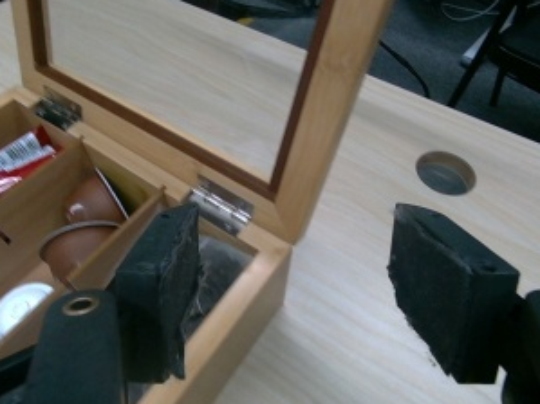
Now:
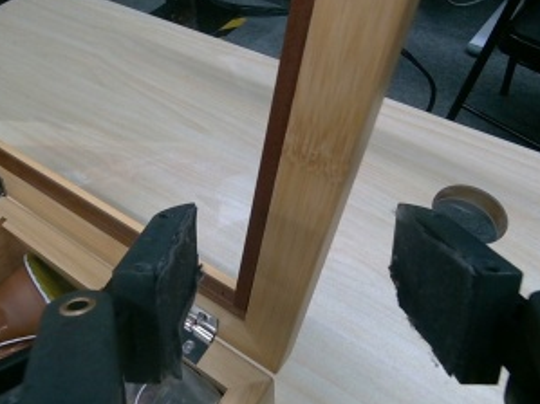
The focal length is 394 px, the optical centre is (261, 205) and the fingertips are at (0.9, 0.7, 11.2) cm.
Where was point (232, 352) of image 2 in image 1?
[262, 231]
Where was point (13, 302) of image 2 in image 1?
[87, 200]
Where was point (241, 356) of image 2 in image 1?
[268, 234]
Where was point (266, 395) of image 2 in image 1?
[286, 259]
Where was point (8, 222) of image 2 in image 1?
[86, 139]
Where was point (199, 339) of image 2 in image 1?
[237, 225]
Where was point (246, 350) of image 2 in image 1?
[273, 227]
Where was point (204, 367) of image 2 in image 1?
[241, 237]
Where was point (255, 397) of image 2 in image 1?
[279, 257]
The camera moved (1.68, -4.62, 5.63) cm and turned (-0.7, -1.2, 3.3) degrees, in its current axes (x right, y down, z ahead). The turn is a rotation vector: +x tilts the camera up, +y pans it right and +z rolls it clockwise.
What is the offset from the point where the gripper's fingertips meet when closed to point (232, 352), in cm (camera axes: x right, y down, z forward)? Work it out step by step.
Same point in image 1: (262, 231)
Lens distortion: small
Corrected for the turn = (262, 231) rotated by (0.7, 1.2, -3.3) degrees = (272, 226)
Parallax in y = 226 − 352 = -126 px
Pixels from centre = 226 − 205 = 21 px
Depth = (focal length × move down − pixels from centre × move ahead) ÷ parallax = (394 × (-4.62) − 21 × 5.63) ÷ (-126) = (-1820.28 − 118.23) ÷ (-126) = -1938.51 ÷ (-126) = 15.4 cm
Right of the camera = (x − centre x) × depth ÷ focal length = (232 − 261) × 15.4 ÷ 394 = -1.1 cm
Down from the camera = (y − centre y) × depth ÷ focal length = (352 − 205) × 15.4 ÷ 394 = 5.7 cm
From the fingertips = (right, down, depth) − fingertips = (-1.1, 5.7, 15.4) − (0.9, 0.7, 11.2) = (-2.0, 5.0, 4.2) cm
Would the fingertips close on that exact spot? no
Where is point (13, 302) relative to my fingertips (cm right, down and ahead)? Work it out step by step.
Same point in image 1: (87, 200)
Lens distortion: small
Corrected for the turn = (87, 200) rotated by (0.7, 1.2, -3.3) degrees = (97, 205)
Parallax in y = 205 − 302 = -97 px
Pixels from centre = 205 − 205 = 0 px
Depth = (focal length × move down − pixels from centre × move ahead) ÷ parallax = (394 × (-4.62) − 0 × 5.63) ÷ (-97) = (-1820.28 − 0) ÷ (-97) = -1820.28 ÷ (-97) = 18.8 cm
Right of the camera = (x − centre x) × depth ÷ focal length = (13 − 261) × 18.8 ÷ 394 = -11.8 cm
Down from the camera = (y − centre y) × depth ÷ focal length = (302 − 205) × 18.8 ÷ 394 = 4.6 cm
From the fingertips = (right, down, depth) − fingertips = (-11.8, 4.6, 18.8) − (0.9, 0.7, 11.2) = (-12.7, 3.9, 7.6) cm
Would the fingertips close on that exact spot? no
